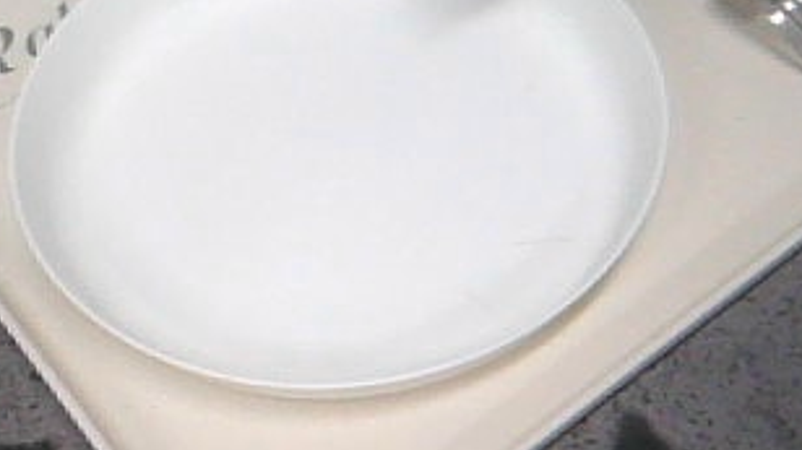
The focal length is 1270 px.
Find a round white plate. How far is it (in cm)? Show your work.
Position in the image: (342, 136)
Endpoints: (14, 144), (665, 144)
Apparent size = 665 - 14 = 651 px
Real size ≈ 18.3 cm
Depth = focal length × real size / apparent size = 1270 × 18.3 / 651 = 35.7 cm
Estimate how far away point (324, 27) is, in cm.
40.6
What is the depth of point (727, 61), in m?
0.385
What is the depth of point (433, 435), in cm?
31.9
